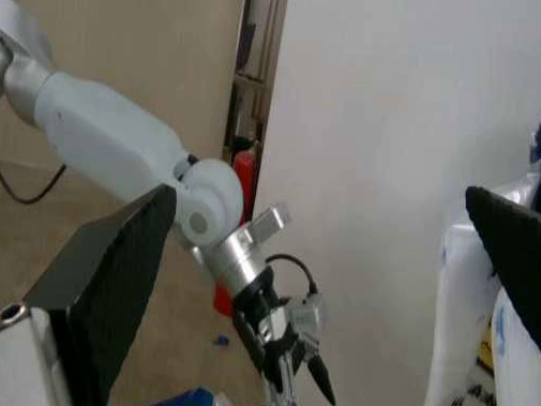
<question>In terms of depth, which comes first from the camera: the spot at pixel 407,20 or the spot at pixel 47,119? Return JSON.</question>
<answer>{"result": "spot at pixel 47,119"}</answer>
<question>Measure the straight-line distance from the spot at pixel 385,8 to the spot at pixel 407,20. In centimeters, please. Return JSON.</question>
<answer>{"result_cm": 6.8}</answer>
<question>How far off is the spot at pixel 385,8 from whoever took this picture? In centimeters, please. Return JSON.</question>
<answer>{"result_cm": 67.8}</answer>
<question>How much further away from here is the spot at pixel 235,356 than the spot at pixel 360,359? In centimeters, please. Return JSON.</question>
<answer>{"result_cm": 37.3}</answer>
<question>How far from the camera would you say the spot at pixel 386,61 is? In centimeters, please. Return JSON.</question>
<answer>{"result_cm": 66.8}</answer>
